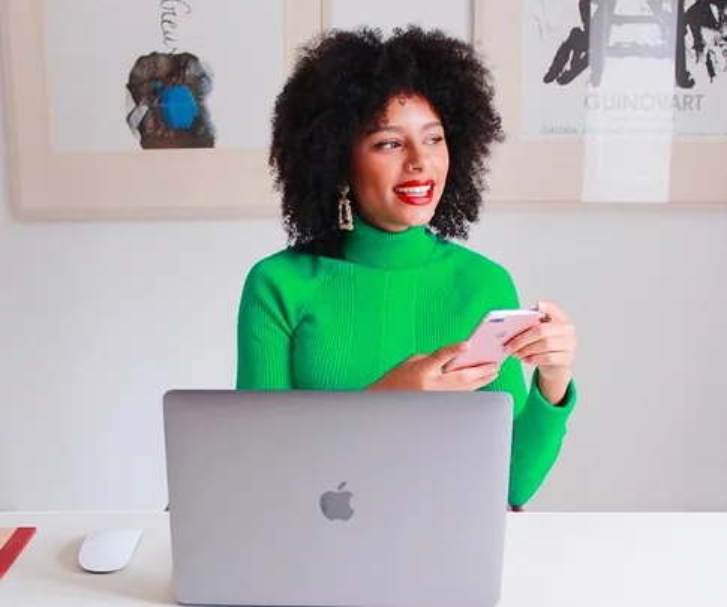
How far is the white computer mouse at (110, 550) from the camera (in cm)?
111.6
